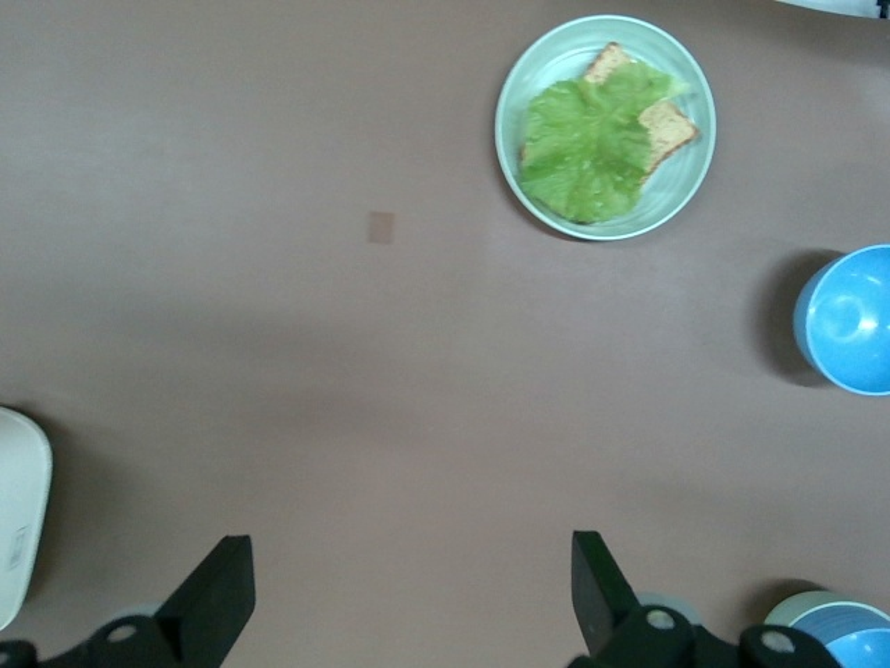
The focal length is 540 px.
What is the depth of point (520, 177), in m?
0.503
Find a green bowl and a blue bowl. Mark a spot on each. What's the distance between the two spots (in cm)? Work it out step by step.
Green bowl: at (561, 56), depth ≈ 49.9 cm
Blue bowl: at (842, 312), depth ≈ 51.8 cm
Difference in the image plane ≈ 36.5 cm
Depth difference = 51.8 - 49.9 = 1.9 cm
Total distance = sqrt(difference in the image plane^2 + depth difference^2) = sqrt(36.5^2 + 1.9^2) = 36.5 cm
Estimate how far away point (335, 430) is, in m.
0.539
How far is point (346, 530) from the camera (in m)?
0.549
